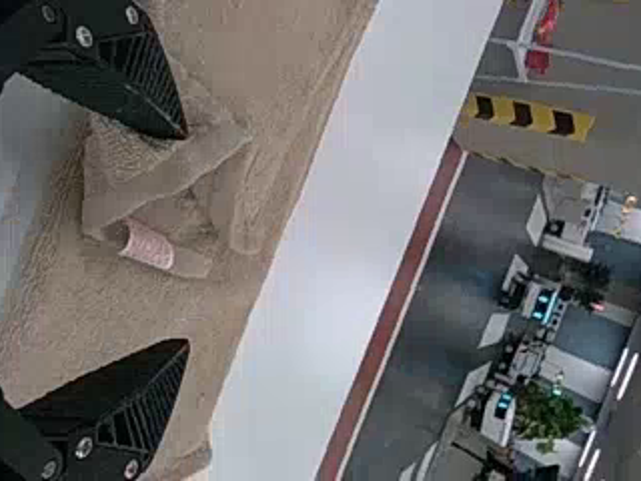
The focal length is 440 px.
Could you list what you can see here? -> I can see two black gripper fingers, a brown cloth with a pale tag, a white surface, a yellow and black striped marking, desks with screens, and some green plants.
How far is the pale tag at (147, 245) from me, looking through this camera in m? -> Approximately 0.24 metres
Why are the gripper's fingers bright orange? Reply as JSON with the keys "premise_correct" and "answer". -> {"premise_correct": false, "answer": "The gripper's fingers are black, not bright orange."}
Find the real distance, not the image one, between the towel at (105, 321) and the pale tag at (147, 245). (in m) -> Approximately 0.06 metres
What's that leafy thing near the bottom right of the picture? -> It's a green plant among the desks.
